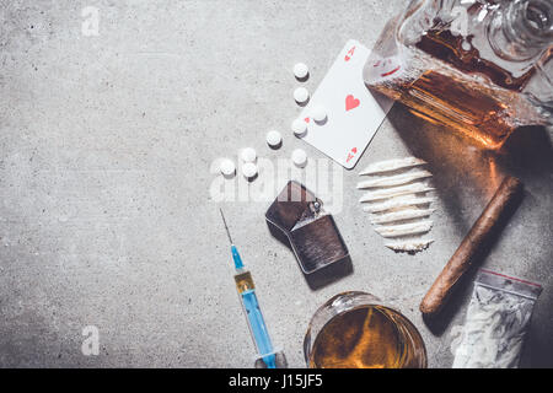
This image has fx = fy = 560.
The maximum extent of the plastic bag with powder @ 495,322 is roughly 8.5 cm.
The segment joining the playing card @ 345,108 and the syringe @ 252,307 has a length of 19.7 cm.
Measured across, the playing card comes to 7.0 cm.
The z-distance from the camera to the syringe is 50.0 cm.
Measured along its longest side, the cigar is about 13.9 cm.
